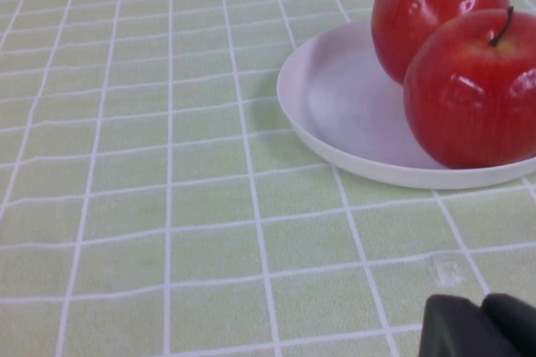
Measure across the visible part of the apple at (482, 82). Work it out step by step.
True span ≈ 7.8 cm
Edges: (482, 10), (482, 167)
Apparent span = 167 − 10 = 157 px
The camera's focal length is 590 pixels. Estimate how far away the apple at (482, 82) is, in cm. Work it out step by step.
Depth = focal length × true span ÷ apparent span = 590 × 7.8 ÷ 157 = 29.3 cm
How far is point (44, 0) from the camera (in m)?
0.593
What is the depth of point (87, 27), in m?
0.531
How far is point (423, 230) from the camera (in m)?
0.300
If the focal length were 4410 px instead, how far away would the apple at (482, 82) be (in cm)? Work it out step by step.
Depth = focal length × true span ÷ apparent span = 4410 × 7.8 ÷ 157 = 219.1 cm
